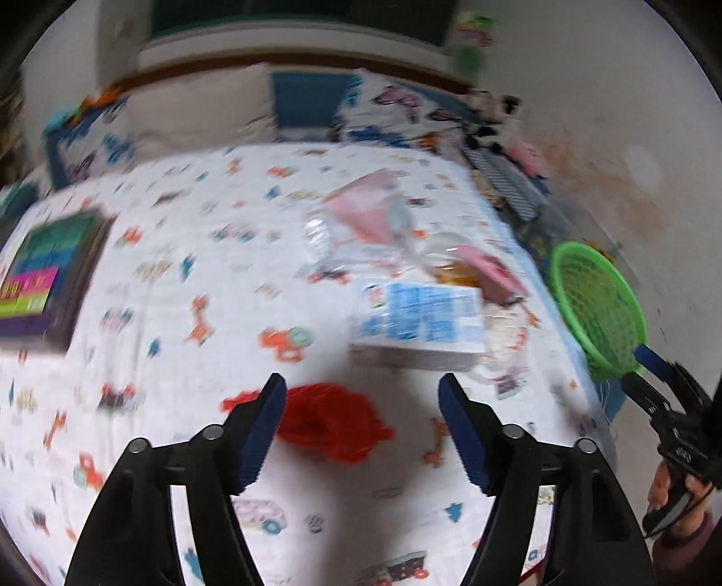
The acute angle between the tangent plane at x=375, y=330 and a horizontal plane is 11°.
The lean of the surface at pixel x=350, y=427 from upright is 68°.
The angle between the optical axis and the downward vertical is 38°.
